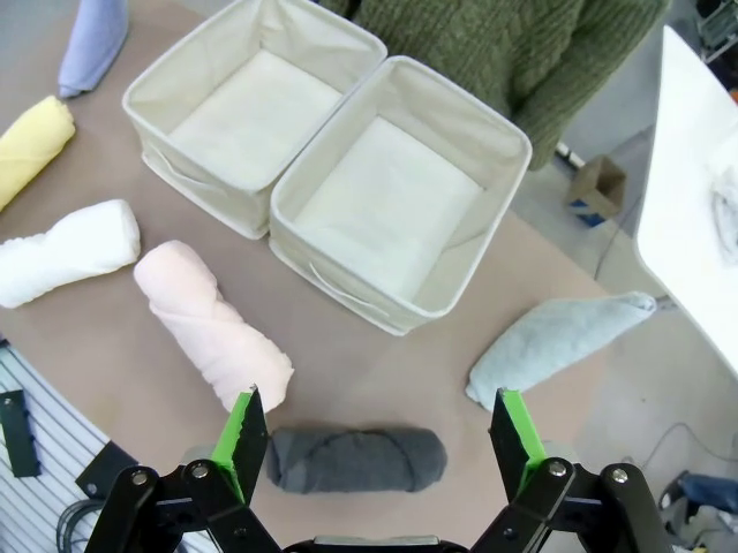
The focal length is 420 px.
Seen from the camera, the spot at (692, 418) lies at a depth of 1.815 meters.
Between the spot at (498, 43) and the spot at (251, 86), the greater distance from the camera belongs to the spot at (251, 86).
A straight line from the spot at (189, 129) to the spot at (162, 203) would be 0.117 meters long.
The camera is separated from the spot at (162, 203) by 0.505 meters.
